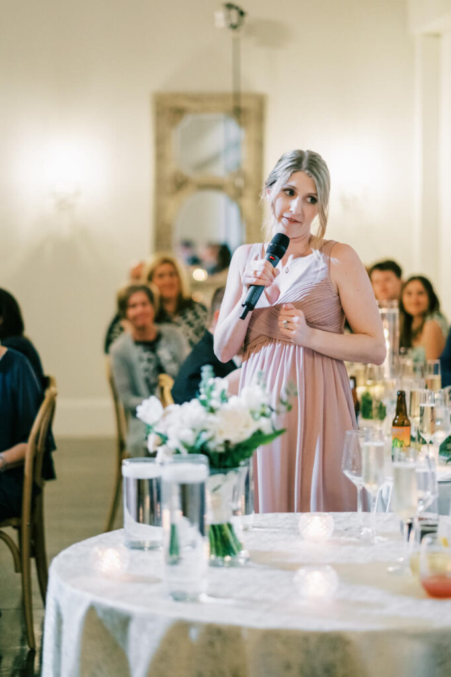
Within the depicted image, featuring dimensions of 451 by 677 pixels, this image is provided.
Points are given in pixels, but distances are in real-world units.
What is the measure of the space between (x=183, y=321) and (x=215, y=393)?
5.17 m

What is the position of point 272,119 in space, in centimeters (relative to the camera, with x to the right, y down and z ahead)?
(52, -244, 979)

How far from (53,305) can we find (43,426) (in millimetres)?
6589

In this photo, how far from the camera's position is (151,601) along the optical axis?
4.75ft

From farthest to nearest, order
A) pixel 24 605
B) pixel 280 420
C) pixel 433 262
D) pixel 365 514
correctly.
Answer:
pixel 433 262 → pixel 24 605 → pixel 280 420 → pixel 365 514

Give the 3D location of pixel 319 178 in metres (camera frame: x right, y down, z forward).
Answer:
(0.25, -0.43, 2.39)

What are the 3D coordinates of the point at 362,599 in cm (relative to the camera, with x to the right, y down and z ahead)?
(23, 43, 146)

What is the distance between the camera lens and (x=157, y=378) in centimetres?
536

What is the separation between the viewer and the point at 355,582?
61.5 inches

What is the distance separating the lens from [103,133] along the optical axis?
9.70m

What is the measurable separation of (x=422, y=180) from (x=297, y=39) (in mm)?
2095

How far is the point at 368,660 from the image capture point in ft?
4.36

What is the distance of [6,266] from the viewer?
9617mm

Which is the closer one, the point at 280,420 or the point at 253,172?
the point at 280,420

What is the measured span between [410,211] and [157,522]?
864cm

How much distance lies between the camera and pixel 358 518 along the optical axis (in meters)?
2.01

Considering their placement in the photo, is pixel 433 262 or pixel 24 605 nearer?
pixel 24 605

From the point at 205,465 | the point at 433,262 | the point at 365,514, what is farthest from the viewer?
the point at 433,262

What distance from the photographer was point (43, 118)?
380 inches

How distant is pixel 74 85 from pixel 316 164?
7.86m

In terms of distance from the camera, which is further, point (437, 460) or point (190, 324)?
point (190, 324)

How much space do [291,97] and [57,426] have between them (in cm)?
447

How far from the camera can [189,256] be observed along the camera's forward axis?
9.81 metres
